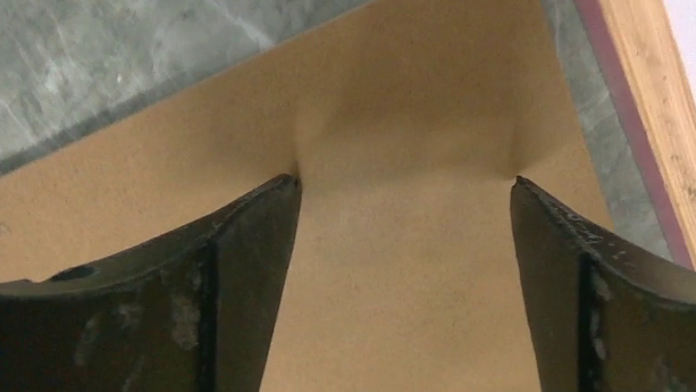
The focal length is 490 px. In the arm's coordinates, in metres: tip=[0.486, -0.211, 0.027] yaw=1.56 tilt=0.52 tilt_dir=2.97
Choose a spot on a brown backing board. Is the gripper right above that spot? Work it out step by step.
Brown backing board: at (404, 106)
Where the gripper would land: (400, 170)
Error right in the image ≈ 0.002 m
Error up in the image ≈ 0.022 m
Image right, in the arm's axes = (cos(yaw), sin(yaw)) = (cos(1.56), sin(1.56)) = (0.011, 1.000)
Image up, in the arm's axes = (-sin(yaw), cos(yaw)) = (-1.000, 0.011)
Move = error right × image right + error up × image up = 0.002 × (0.011, 1.000) + 0.022 × (-1.000, 0.011) = (-0.022, 0.002) m
Goal = tip + move = (0.486, -0.211) + (-0.022, 0.002) = (0.464, -0.209) m
Distance to move = √((-0.022)² + 0.002²) = 0.022 m
Lined up (within 0.02 m)? 0.022 ≥ 0.02, so no
